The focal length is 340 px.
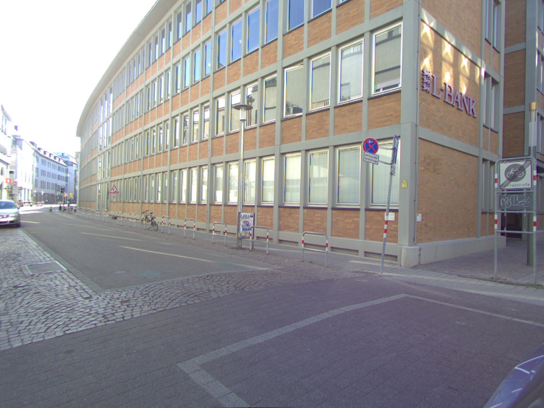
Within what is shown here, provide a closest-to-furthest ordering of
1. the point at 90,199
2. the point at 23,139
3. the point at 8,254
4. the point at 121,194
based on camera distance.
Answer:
the point at 8,254 < the point at 121,194 < the point at 90,199 < the point at 23,139

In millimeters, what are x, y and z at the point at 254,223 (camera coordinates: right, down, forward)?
(-631, 646, 11912)

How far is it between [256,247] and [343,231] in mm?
3093

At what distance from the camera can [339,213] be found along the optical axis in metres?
11.0

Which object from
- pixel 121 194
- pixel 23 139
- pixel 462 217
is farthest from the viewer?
pixel 23 139

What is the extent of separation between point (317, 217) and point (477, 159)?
250 inches

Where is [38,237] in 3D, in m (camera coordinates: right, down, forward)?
(-8.81, 1.24, 12.33)

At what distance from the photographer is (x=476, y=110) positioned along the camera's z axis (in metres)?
12.5

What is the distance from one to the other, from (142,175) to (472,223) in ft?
68.4

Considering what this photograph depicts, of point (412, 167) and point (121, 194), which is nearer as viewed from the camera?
point (412, 167)

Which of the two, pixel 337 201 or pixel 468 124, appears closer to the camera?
pixel 337 201

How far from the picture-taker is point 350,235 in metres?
10.7

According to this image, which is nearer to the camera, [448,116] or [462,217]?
[448,116]

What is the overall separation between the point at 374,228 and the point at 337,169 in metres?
2.28

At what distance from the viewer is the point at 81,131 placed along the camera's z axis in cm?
5526

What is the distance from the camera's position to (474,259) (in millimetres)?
10442

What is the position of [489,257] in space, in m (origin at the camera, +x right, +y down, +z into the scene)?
(6.63, 1.58, 10.68)

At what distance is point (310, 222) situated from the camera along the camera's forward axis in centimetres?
1189

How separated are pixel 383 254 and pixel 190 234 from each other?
356 inches

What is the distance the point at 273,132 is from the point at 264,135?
1.60 ft

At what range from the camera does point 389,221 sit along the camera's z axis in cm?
801

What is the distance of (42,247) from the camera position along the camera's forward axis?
10.1 meters

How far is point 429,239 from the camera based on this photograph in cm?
1008
